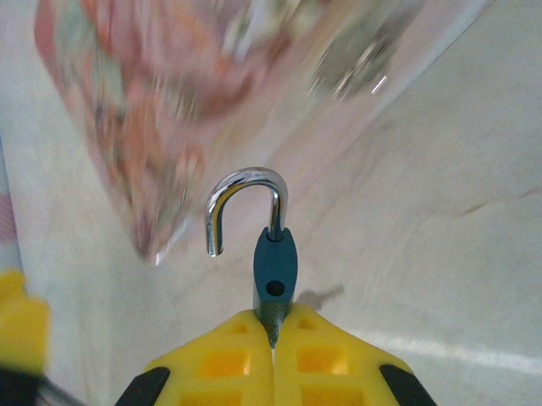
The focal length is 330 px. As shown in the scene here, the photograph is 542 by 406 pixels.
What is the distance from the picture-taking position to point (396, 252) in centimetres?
16.9

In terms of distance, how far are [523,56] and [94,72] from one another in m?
0.189

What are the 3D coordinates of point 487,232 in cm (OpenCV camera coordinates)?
(9.6, 1.2, 14.3)

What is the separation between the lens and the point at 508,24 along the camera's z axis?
0.131m

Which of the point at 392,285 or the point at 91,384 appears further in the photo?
the point at 91,384

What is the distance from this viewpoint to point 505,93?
13.4 cm

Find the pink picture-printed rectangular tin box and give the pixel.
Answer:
(161, 118)

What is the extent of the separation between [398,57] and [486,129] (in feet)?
0.171

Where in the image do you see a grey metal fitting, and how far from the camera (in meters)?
[356,63], 0.170 meters

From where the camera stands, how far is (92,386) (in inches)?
16.90

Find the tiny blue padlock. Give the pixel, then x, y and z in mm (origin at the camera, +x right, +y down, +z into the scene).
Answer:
(275,272), at (2, 18, 87)

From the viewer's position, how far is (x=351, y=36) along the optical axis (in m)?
0.170

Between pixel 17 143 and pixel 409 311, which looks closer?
pixel 409 311

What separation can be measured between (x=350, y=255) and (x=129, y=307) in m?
0.260

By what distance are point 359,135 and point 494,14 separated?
7.2cm

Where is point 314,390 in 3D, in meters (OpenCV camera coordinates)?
(0.008, 0.033, 0.058)

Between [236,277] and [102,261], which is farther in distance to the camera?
[102,261]

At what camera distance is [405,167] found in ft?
0.529

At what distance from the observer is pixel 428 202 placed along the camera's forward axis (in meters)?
0.157

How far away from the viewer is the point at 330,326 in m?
0.080
